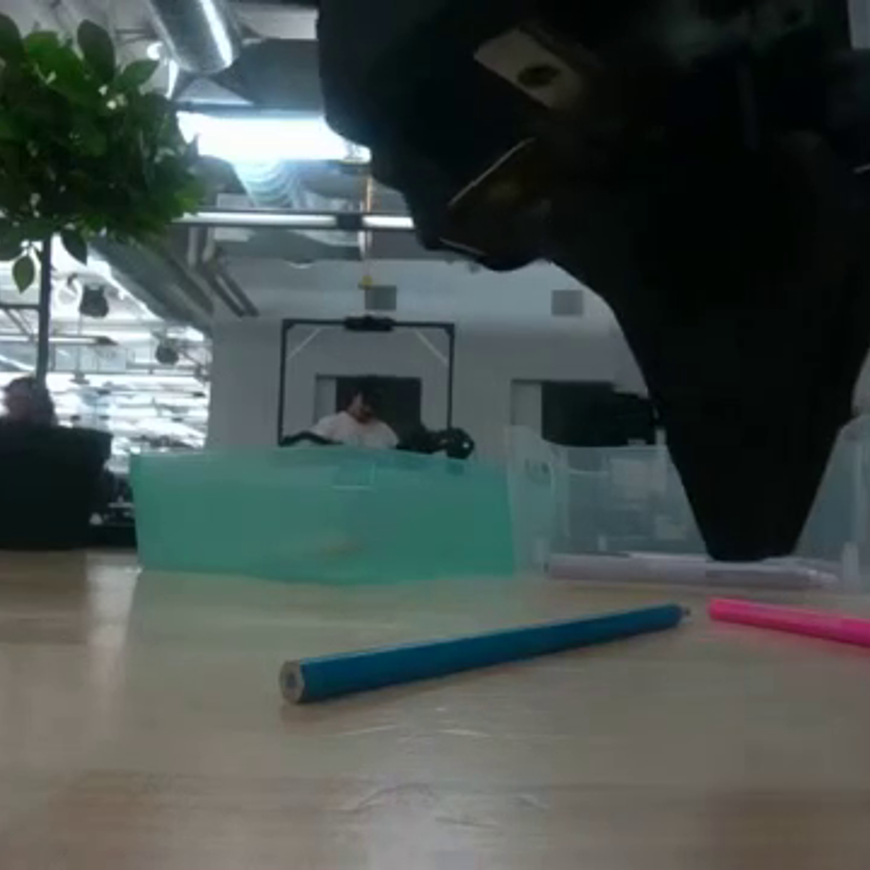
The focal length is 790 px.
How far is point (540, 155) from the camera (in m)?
0.20
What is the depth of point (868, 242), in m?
0.17
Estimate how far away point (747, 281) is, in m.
0.14
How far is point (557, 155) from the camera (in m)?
0.20
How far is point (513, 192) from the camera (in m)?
0.21
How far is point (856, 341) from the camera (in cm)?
16.9
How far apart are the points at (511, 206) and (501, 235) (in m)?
0.01
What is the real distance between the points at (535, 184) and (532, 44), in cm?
9.0
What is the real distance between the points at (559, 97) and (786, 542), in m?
0.10
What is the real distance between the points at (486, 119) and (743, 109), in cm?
7.4
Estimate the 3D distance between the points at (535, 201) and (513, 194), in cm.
0.9
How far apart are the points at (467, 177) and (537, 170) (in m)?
0.02
